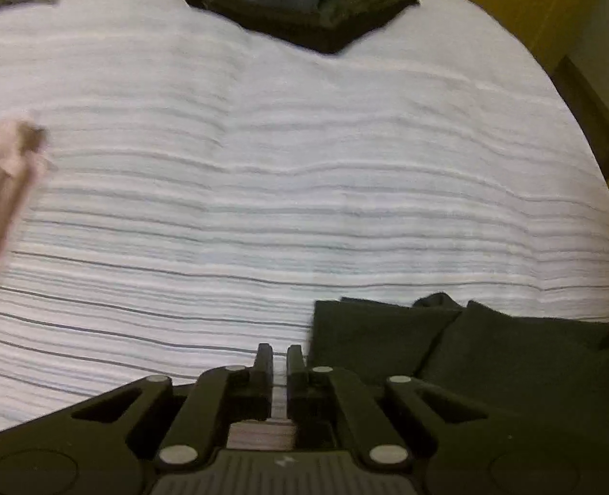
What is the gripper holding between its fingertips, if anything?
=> Nothing
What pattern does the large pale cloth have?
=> Thin stripes
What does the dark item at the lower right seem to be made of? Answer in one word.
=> Fabric
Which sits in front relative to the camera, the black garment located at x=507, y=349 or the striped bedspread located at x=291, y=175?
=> The black garment is closest.
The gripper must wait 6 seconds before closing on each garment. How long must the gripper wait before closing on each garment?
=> 6 seconds
